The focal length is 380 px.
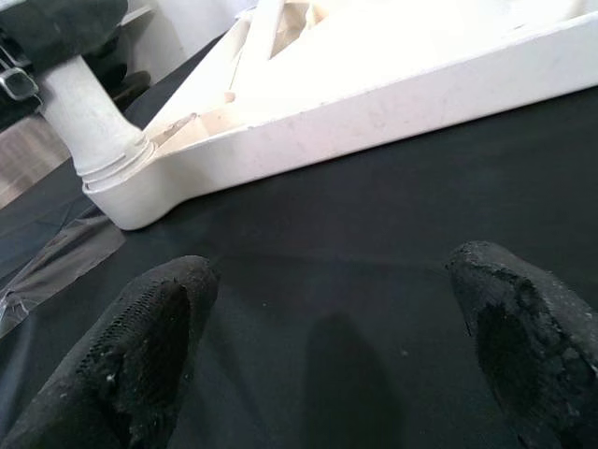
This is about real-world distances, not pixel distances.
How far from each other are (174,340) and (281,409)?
0.07m

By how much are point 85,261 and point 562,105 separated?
310mm

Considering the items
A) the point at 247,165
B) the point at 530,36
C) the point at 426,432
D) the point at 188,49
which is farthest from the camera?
the point at 188,49

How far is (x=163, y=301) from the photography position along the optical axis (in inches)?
2.89

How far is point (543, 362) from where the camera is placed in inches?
2.60

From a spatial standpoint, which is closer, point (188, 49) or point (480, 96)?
point (480, 96)

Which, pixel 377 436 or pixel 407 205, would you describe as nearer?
pixel 377 436

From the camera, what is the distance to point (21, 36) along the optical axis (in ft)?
0.61

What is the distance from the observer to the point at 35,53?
0.634ft

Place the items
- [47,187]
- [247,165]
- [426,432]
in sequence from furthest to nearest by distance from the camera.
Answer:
[47,187], [247,165], [426,432]

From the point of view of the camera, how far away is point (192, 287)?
83 mm

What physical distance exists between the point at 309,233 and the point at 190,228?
92 millimetres

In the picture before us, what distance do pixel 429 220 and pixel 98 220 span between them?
0.845ft

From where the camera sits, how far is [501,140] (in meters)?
0.20

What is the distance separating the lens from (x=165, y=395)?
0.07m

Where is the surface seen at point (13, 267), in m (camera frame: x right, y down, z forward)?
(-0.221, 0.037, 0.292)

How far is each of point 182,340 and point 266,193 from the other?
0.17 meters

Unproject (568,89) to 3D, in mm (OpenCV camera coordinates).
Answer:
(143, -70, 201)

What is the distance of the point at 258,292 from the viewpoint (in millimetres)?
174

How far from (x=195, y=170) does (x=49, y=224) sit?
0.18m

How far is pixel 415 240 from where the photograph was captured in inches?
6.54

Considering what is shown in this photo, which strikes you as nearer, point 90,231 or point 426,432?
point 426,432

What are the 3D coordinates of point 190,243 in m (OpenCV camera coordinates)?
(-0.067, 0.014, 0.233)
